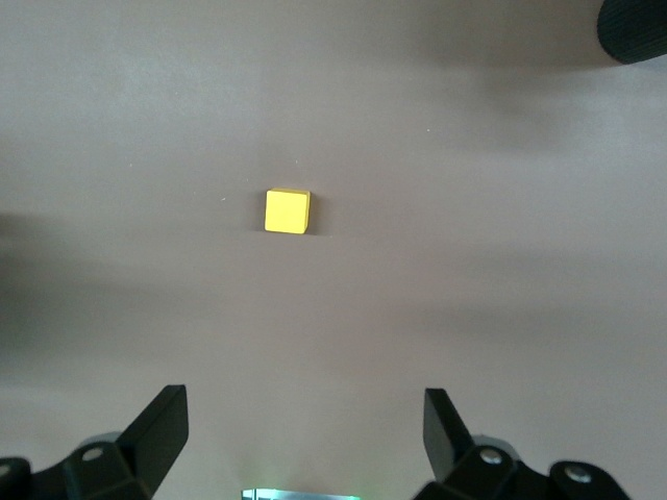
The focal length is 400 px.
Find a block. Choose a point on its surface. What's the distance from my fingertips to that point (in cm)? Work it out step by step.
Where the fingertips would meet: at (309, 398), depth ≈ 16.4 cm
Block: at (287, 211), depth ≈ 49.5 cm
Ahead = object depth - fingertip depth = 49.5 - 16.4 = 33.1 cm
Right of the fingertips ≈ -4.9 cm
Down from the fingertips ≈ -10.8 cm
Straight-line distance = sqrt(ahead^2 + right^2 + down^2) = sqrt(33.1^2 + (-4.9)^2 + (-10.8)^2) = 35.2 cm
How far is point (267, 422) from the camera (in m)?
0.63
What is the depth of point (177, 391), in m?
0.14
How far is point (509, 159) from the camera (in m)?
0.52
